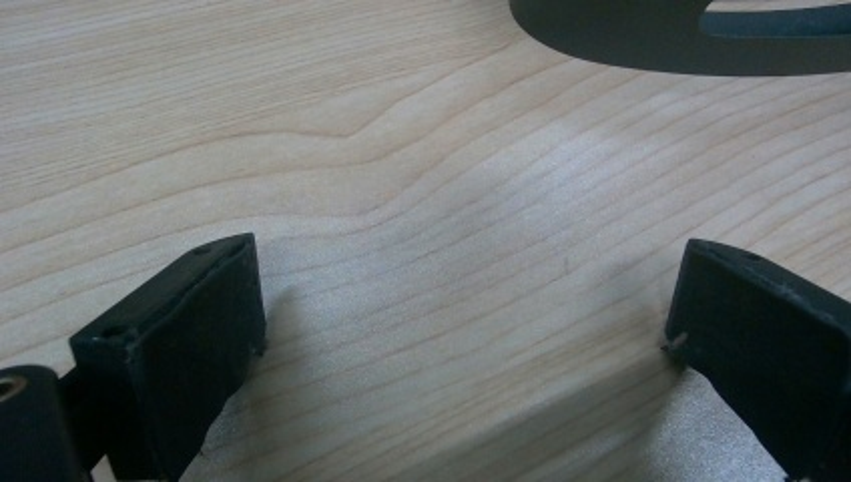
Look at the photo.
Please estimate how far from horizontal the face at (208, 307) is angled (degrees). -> 82 deg
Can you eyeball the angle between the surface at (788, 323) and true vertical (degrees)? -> 6 deg
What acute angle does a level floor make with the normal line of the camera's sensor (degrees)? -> 66 deg
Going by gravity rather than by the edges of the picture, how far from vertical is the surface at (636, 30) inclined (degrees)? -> 10 deg
